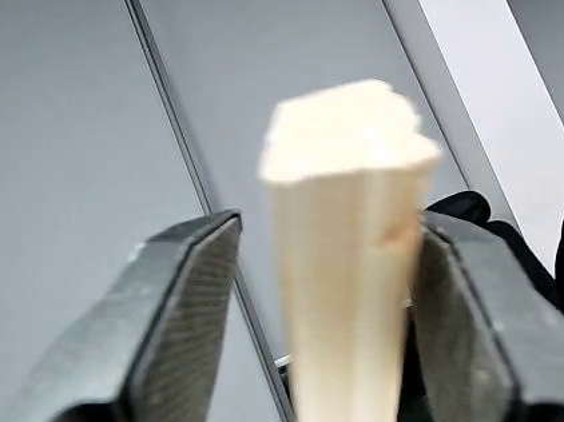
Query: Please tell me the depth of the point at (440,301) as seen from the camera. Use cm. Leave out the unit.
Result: 7.2
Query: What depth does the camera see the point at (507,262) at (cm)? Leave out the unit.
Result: 6.6
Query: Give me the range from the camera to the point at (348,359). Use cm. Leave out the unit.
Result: 9.1
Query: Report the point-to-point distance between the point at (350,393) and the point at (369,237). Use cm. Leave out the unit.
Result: 4.3
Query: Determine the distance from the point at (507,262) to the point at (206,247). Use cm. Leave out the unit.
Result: 5.4
